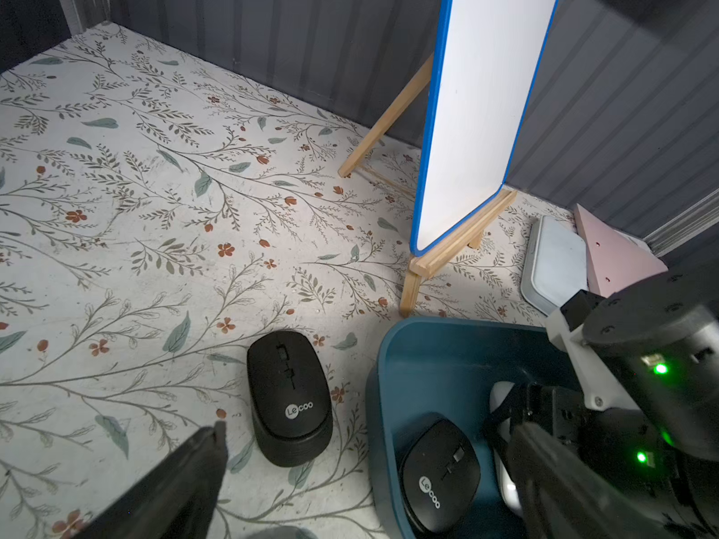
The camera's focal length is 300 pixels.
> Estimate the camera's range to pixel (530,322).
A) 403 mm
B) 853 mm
A) 403 mm
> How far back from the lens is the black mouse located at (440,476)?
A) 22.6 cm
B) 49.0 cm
A) 22.6 cm
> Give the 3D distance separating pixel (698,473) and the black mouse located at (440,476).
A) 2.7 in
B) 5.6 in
B) 5.6 in
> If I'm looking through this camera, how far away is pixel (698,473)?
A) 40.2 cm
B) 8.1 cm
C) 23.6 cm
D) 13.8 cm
D) 13.8 cm
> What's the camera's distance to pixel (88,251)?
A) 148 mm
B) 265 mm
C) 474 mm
B) 265 mm
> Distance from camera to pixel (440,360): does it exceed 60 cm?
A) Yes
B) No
B) No
